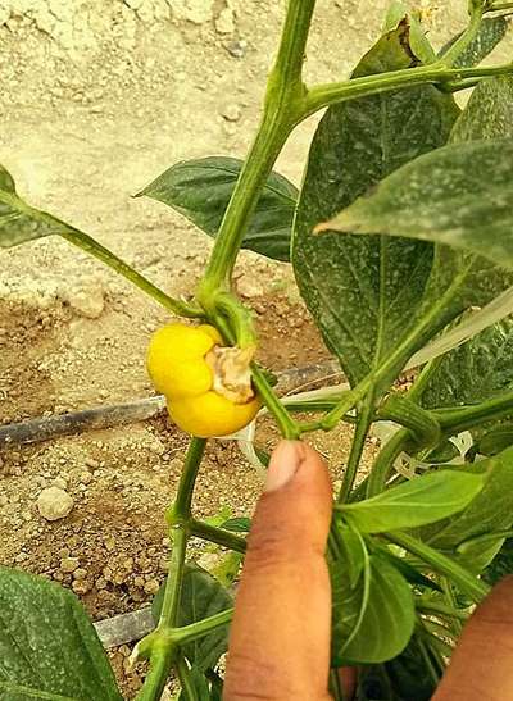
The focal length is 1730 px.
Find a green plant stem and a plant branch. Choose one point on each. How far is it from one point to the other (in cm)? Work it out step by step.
Green plant stem: at (131, 274), depth: about 40.9 cm
Plant branch: at (357, 446), depth: about 42.8 cm
Offset in the image plane: about 6.9 cm
Depth offset = 42.8 - 40.9 = 1.9 cm
Distance = sqrt(offset in the image plane^2 + depth offset^2) = sqrt(6.9^2 + 1.9^2) = 7.2 cm
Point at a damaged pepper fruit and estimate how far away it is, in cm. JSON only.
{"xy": [203, 379], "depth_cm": 38.5}
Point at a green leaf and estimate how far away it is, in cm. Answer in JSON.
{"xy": [346, 172], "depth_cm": 43.1}
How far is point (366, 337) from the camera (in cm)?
43.9
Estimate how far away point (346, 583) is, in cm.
41.1
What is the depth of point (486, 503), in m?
0.42
